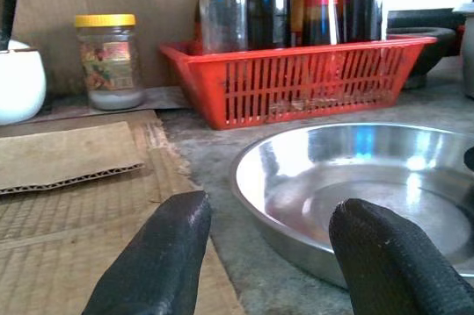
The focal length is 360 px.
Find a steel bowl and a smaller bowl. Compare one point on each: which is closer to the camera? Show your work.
Steel bowl: at (290, 177), depth ≈ 26.1 cm
Smaller bowl: at (3, 81), depth ≈ 41.1 cm
Compare the depths: 26.1 < 41.1
Answer: steel bowl
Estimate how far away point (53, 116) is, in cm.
46.5
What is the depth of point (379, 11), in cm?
43.6
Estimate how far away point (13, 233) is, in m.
0.21
